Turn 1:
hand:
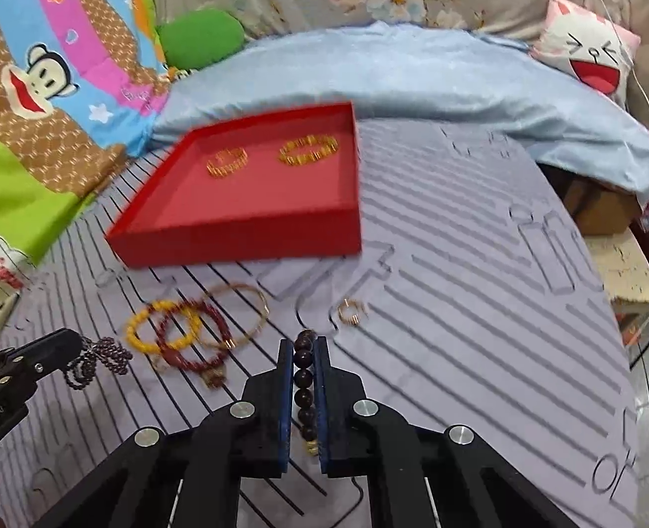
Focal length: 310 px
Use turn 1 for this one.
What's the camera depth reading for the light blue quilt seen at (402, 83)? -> ~46.2 cm.
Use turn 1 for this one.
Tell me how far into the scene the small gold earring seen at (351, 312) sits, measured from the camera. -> ~21.6 cm.
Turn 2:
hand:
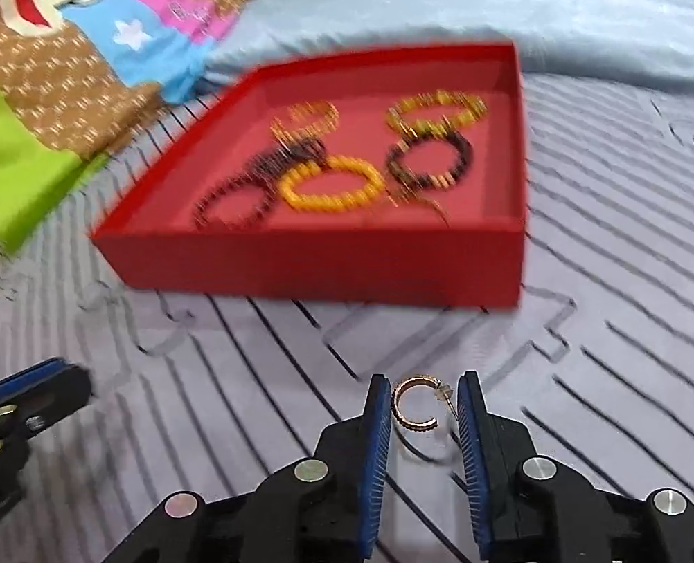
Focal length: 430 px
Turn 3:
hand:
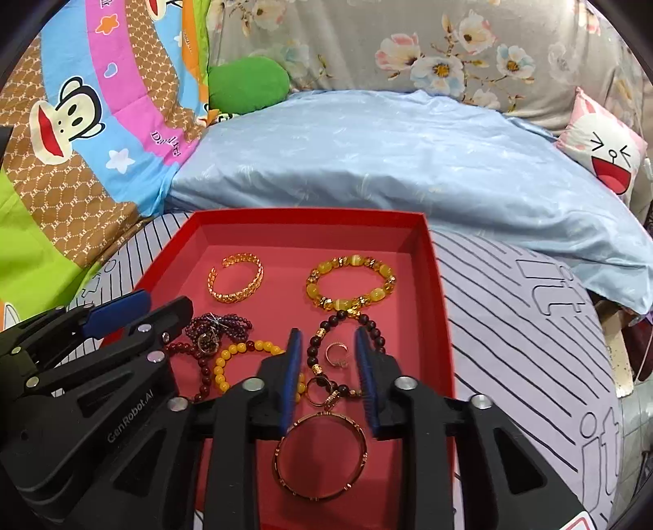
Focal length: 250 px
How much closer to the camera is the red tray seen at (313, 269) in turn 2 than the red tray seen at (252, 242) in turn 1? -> 5.2 cm.
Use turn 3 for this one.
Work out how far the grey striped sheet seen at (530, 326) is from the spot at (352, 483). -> ~19.4 cm.
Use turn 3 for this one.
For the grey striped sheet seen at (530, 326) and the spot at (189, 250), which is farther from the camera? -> The spot at (189, 250).
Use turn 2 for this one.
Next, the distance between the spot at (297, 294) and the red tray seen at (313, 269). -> ~2.6 cm.
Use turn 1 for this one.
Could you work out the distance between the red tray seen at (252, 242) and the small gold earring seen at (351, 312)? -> ~9.5 cm.
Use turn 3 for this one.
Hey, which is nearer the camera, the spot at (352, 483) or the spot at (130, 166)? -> The spot at (352, 483).
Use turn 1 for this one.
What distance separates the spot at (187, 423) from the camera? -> ~17.2 cm.
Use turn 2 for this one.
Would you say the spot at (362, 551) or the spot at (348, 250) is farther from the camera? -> The spot at (348, 250).
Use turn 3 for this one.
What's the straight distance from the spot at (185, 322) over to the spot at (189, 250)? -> ~14.0 cm.
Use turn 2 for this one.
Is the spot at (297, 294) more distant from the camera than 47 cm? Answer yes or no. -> No.
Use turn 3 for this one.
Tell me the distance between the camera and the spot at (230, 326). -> ~19.0 cm.
